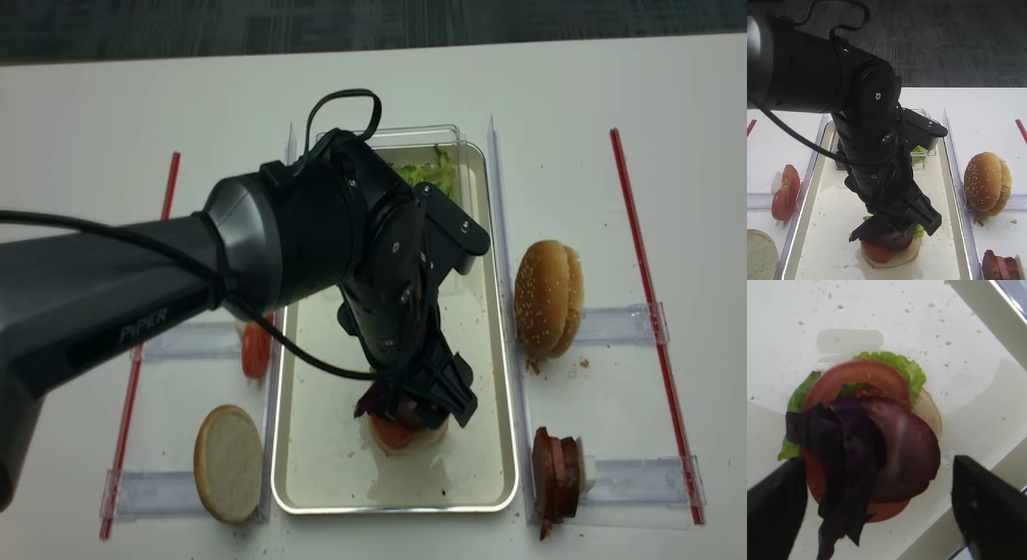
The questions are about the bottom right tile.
Query: In the end effector's frame, what displacement reaches the tomato slice located at (855, 380)? Use centimetres. No need to be exact.
Result: 1 cm to the left; 3 cm up; 5 cm forward
Query: Estimate the camera's range to the purple cabbage located at (866, 453). Use centimetres. No need to be exact.
Result: about 13 cm
